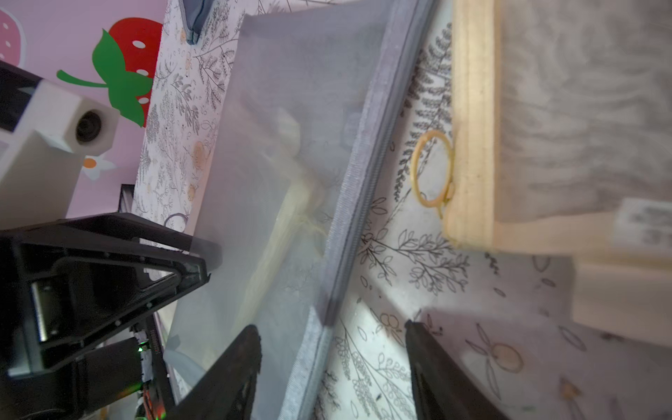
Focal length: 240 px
[request] Looking at this frame, how far are the fingertips from the grey pouch at column 320, row 76? Report lengths in mm. Just the number.
[reply] 122
